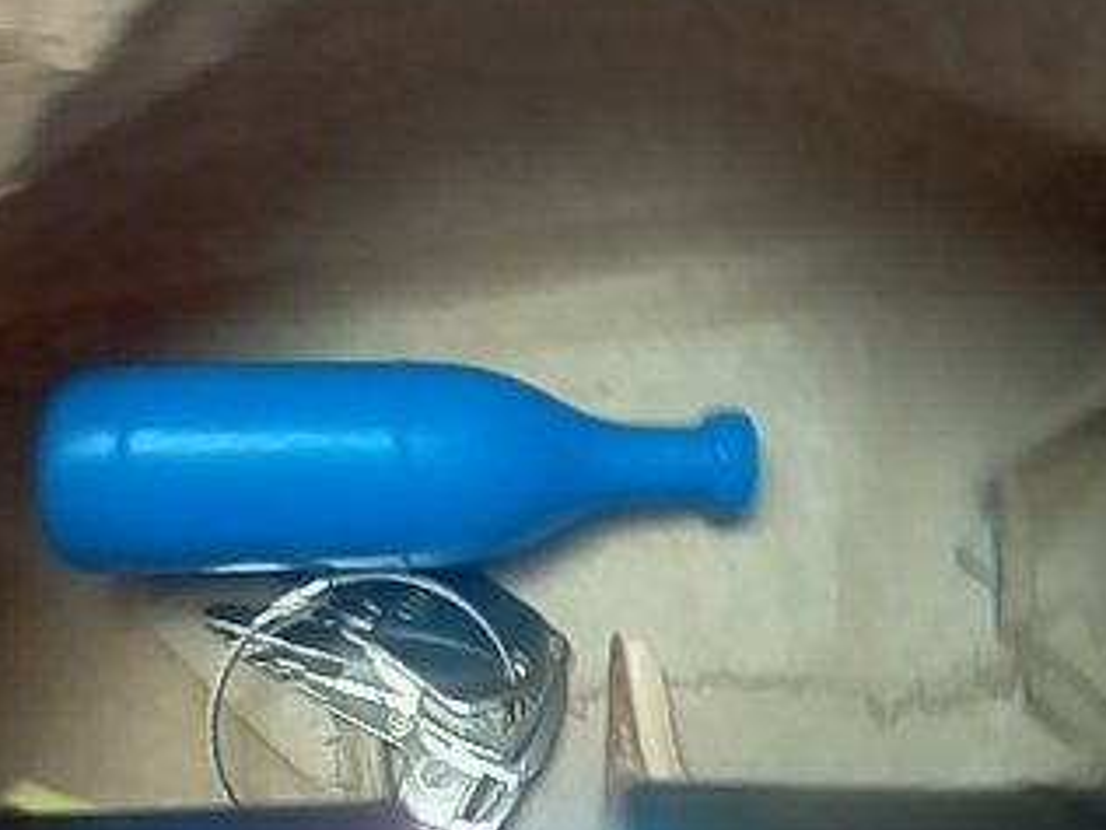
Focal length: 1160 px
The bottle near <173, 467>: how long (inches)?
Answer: 4.4
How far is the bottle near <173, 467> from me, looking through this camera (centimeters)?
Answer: 17.3
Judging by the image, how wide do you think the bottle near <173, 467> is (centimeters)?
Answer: 3.1
